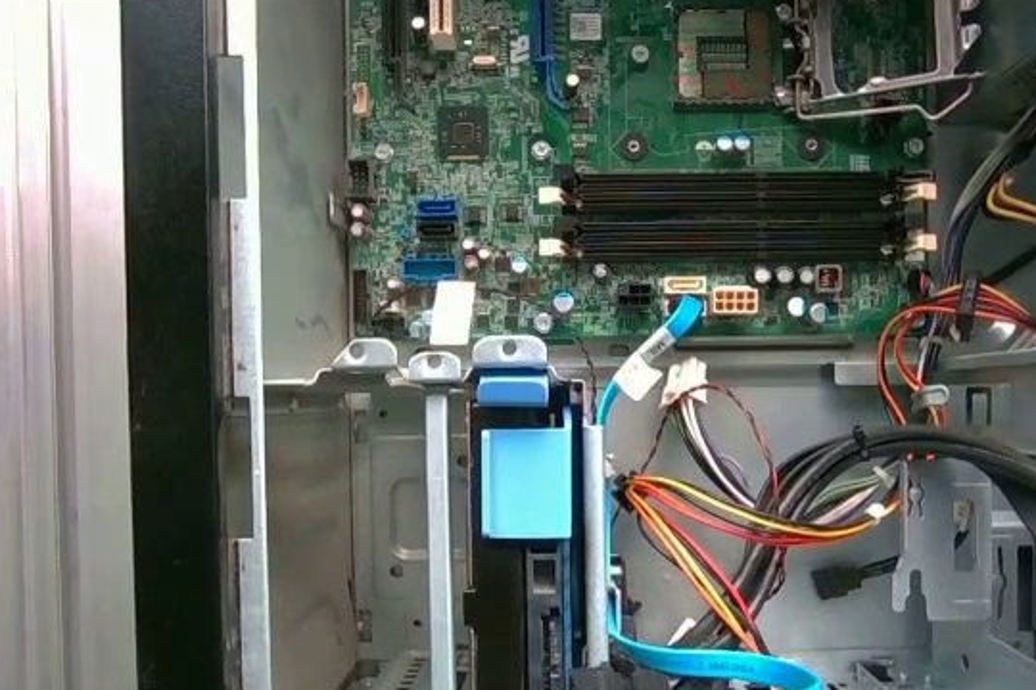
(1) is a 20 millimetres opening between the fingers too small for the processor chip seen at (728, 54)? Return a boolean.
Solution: True
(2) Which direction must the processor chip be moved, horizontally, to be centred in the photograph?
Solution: Left.
